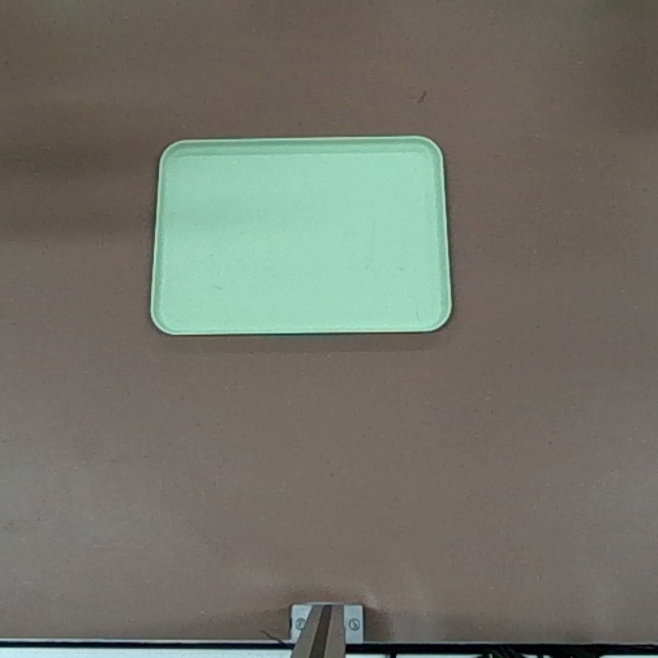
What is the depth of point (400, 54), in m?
1.230
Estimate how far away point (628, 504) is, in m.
1.008
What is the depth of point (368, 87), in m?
1.212
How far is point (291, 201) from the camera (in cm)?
115.0
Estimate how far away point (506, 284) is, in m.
1.105
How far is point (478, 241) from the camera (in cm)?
112.7
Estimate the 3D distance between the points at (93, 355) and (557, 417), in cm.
58.1
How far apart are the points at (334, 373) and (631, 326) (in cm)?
38.0
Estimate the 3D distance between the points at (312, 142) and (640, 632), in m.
0.707
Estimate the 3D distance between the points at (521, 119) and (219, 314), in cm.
49.2
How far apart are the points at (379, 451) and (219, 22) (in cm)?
64.2
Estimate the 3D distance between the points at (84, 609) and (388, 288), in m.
0.518
